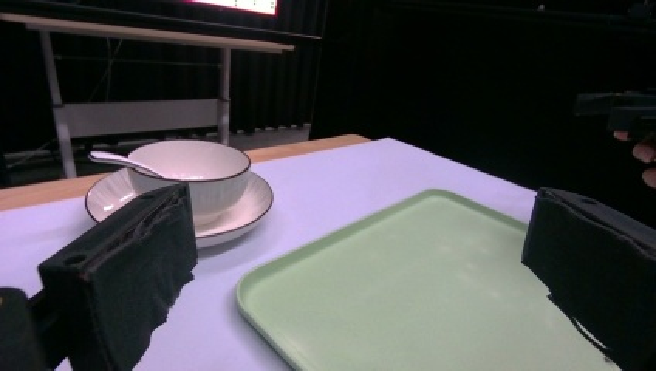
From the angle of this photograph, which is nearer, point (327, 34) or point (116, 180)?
point (116, 180)

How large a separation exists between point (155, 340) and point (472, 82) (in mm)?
1320

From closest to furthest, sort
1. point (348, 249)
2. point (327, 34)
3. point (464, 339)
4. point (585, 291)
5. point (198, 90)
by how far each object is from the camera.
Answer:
point (585, 291) → point (464, 339) → point (348, 249) → point (327, 34) → point (198, 90)

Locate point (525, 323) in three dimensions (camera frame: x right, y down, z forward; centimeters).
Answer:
(17.3, 12.1, 29.2)

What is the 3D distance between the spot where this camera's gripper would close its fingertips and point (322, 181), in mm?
401

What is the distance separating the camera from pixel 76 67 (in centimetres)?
158.0

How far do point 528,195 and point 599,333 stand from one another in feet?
1.964

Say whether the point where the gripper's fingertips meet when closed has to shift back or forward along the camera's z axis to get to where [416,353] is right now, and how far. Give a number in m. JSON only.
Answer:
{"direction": "forward", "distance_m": 0.135}

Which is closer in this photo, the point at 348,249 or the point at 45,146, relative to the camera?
the point at 348,249

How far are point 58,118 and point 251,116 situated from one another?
130.6cm

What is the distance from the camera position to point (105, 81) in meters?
1.686

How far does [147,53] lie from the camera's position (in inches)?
69.66

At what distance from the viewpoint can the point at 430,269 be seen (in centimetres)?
34.4

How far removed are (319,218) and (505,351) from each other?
0.230m

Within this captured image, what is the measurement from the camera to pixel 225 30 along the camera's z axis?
117.7 cm

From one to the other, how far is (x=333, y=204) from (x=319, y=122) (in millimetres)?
1331

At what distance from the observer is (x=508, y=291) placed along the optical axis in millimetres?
330

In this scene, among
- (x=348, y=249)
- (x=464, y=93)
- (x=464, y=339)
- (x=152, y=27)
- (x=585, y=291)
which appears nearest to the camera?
(x=585, y=291)

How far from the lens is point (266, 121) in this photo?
2657 mm

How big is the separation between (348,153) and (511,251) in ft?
1.114

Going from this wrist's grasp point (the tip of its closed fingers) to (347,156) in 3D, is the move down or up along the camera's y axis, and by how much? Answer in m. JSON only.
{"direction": "up", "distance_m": 0.056}

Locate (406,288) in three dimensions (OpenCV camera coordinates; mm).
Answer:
(72, 95, 312)

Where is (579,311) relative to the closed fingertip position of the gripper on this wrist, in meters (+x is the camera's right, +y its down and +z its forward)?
(0.046, 0.026, -0.038)

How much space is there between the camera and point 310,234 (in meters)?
0.374

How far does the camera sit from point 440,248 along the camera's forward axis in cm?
38.3

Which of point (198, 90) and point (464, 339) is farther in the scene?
point (198, 90)

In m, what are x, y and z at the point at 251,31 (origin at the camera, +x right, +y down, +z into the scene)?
(-0.286, -0.575, 1.247)
